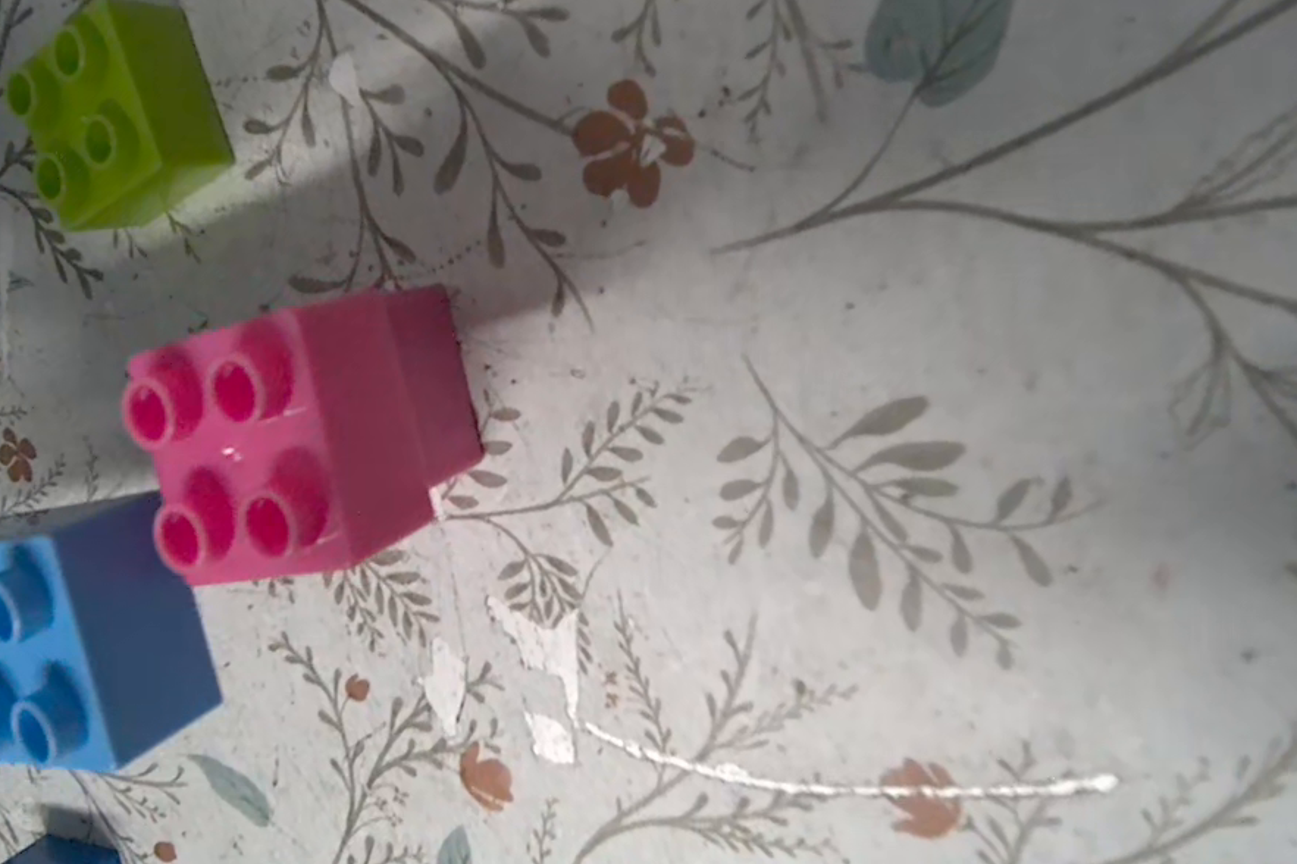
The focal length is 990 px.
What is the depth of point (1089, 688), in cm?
13.8
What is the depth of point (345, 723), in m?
0.210
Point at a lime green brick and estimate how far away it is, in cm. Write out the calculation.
Pixel: (112, 96)
Endpoints: (33, 140), (207, 82)
Size in the image = sqrt((207 - 33)^2 + (140 - 82)^2) = 183 px
Real size: about 3.6 cm
Depth = focal length * real size / size in the image = 990 * 3.6 / 183 = 19.5 cm
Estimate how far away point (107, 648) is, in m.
0.133
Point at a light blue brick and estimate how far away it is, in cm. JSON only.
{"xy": [24, 647], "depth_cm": 13.7}
